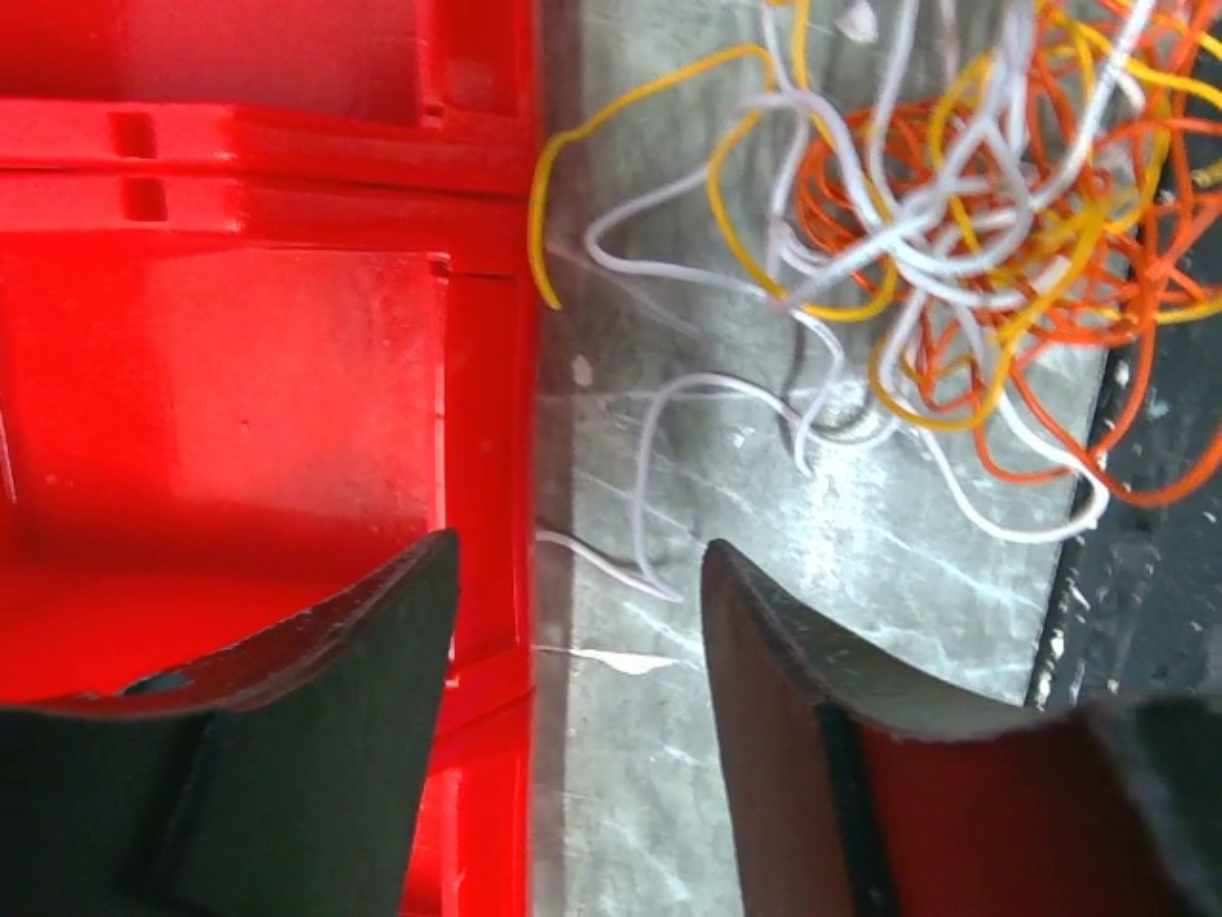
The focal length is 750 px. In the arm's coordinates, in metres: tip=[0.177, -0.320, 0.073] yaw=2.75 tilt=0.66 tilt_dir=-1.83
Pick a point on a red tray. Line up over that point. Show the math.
Red tray: at (270, 381)
Going straight down, the gripper lands at: (612, 478)
Offset right in the image ≈ -0.097 m
Offset up in the image ≈ 0.026 m
Image right, in the arm's axes = (cos(yaw), sin(yaw)) = (cos(2.75), sin(2.75)) = (-0.924, 0.382)
Image up, in the arm's axes = (-sin(yaw), cos(yaw)) = (-0.382, -0.924)
Move = offset right * image right + offset up * image up = -0.097 * (-0.924, 0.382) + 0.026 * (-0.382, -0.924) = (0.080, -0.061) m
Goal = tip + move = (0.177, -0.320) + (0.080, -0.061) = (0.257, -0.381) m
Length of the move = sqrt(0.080^2 + (-0.061)^2) = 0.101 m
Lined up before the move (within 0.02 m)? 0.101 >= 0.02, so no
